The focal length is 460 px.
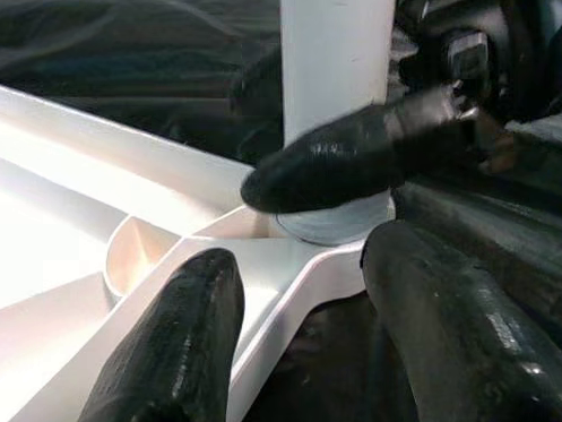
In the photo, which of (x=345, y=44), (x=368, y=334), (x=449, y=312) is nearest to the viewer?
(x=449, y=312)

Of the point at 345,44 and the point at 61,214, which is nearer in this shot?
the point at 345,44

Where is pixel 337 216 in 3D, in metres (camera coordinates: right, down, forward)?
(0.020, 0.002, 0.166)

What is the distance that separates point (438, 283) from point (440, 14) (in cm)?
10.4

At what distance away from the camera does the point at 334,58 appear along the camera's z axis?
0.137 m

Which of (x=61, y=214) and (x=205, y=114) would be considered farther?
(x=205, y=114)

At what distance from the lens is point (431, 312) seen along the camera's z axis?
0.073 meters

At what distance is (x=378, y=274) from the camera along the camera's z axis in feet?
0.330

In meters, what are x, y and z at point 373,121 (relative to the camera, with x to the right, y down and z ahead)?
(0.027, -0.026, 0.134)

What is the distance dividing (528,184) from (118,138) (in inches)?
8.18

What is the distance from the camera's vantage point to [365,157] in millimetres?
133

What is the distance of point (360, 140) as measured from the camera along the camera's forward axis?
13.3 centimetres

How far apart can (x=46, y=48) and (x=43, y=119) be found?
0.126 meters

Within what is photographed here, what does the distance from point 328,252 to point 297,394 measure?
5.1 cm

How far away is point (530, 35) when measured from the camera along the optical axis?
0.144m

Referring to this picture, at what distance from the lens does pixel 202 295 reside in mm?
75

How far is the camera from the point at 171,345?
0.064 meters

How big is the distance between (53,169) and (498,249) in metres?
0.225

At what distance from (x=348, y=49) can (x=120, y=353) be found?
10.7cm

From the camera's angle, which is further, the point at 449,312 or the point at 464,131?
the point at 464,131

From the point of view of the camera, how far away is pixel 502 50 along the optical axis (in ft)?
0.476

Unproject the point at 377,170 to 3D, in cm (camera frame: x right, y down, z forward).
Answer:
(2.8, -1.2, 13.5)

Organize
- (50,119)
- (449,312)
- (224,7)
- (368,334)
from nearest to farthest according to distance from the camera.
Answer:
(449,312)
(368,334)
(50,119)
(224,7)
